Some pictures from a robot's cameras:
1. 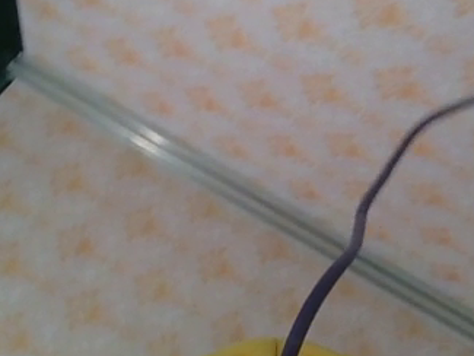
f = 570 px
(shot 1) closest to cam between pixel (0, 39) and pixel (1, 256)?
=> pixel (1, 256)
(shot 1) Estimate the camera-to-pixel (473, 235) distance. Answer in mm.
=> 723
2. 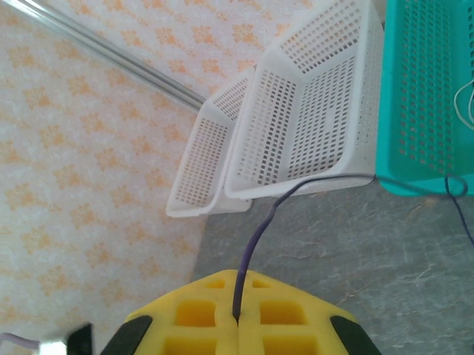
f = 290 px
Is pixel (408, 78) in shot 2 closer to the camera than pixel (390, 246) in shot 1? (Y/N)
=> Y
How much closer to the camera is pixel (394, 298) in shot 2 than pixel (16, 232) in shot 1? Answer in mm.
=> 483
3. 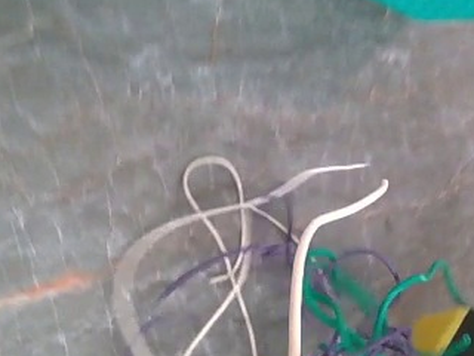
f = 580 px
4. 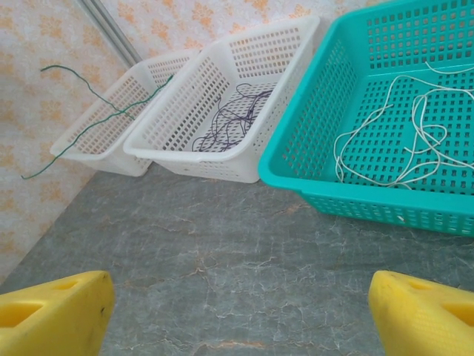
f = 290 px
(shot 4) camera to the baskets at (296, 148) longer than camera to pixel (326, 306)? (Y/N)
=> Y
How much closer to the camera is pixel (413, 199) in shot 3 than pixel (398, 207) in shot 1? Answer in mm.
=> 411
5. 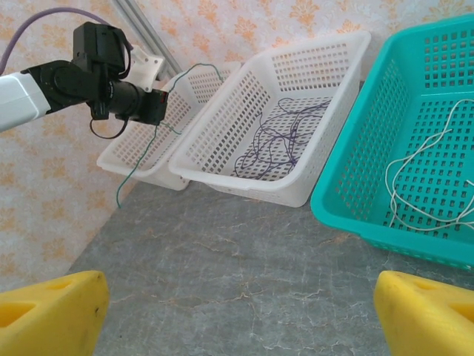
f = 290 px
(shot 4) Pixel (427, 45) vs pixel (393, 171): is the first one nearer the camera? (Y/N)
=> N
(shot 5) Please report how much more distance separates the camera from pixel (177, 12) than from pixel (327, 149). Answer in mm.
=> 235
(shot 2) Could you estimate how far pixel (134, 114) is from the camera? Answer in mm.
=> 753
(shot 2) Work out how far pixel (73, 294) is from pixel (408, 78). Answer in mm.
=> 707
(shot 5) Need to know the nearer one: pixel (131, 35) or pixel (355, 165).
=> pixel (355, 165)
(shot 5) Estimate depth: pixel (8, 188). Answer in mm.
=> 582
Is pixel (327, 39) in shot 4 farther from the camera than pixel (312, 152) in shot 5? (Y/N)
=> Y
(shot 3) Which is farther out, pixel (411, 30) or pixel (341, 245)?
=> pixel (411, 30)
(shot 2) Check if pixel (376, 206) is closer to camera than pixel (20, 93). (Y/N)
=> Y
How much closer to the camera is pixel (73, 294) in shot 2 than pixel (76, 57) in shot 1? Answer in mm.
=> 210
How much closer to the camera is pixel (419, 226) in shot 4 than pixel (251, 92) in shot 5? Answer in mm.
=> 333
